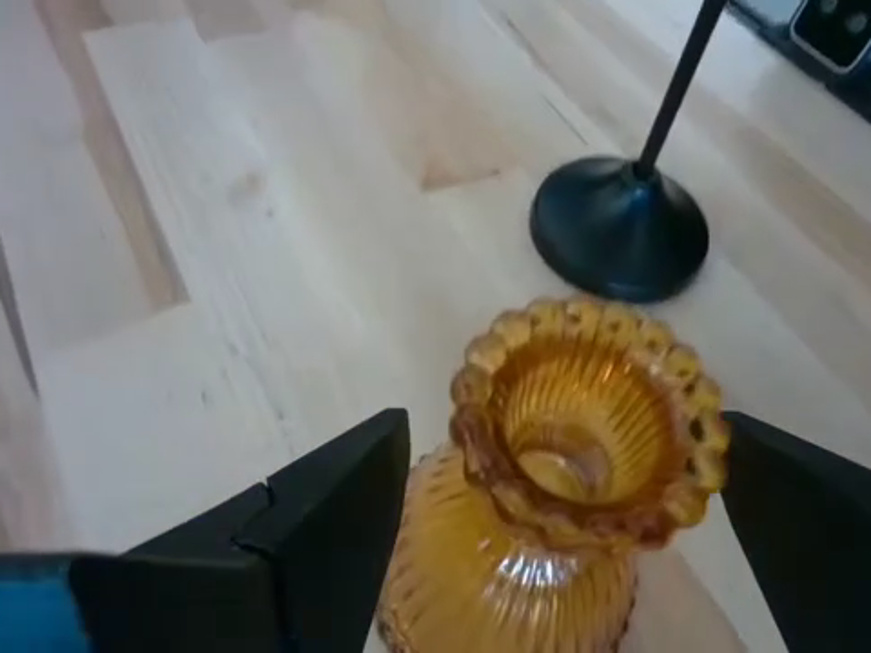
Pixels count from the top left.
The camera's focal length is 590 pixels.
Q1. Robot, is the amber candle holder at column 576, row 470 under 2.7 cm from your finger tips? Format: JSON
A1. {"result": true}

